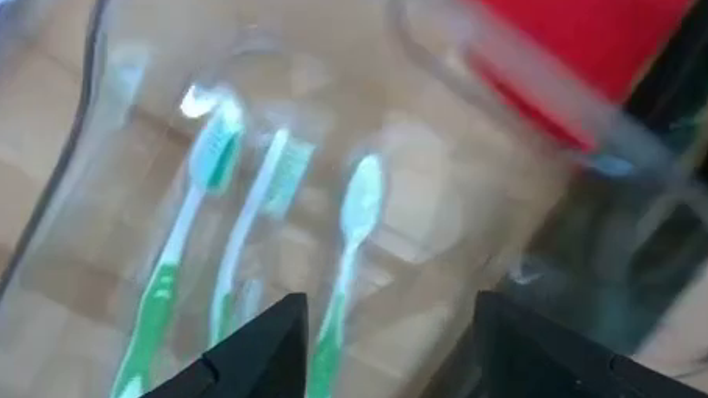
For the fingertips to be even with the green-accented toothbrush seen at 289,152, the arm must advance 4 inches.
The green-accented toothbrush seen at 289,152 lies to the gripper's left.
